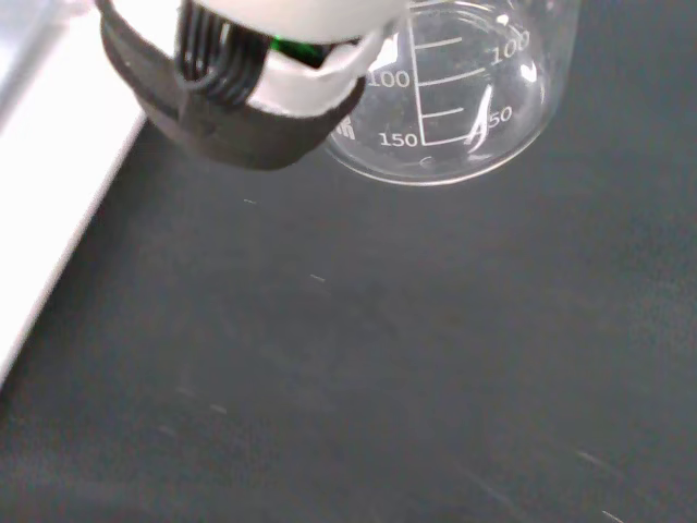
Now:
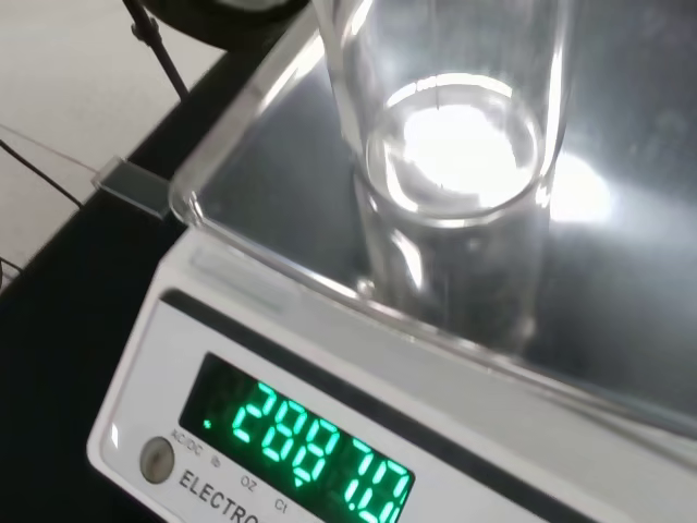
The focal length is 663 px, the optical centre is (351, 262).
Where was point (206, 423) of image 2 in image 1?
out of view
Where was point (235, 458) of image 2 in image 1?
out of view
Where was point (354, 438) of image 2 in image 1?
out of view
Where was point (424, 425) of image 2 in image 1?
out of view
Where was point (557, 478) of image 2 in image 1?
out of view
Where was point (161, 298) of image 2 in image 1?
out of view
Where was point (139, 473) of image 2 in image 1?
out of view
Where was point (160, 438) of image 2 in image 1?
out of view
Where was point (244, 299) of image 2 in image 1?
out of view
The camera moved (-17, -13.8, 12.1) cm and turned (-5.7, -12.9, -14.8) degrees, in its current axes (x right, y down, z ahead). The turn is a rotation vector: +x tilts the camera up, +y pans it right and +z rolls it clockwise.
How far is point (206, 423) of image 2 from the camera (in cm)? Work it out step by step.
Same point in image 1: out of view, so can't triangulate
Estimated depth ≈ 20.7 cm
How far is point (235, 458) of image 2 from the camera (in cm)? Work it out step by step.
Same point in image 1: out of view, so can't triangulate
Estimated depth ≈ 20.2 cm
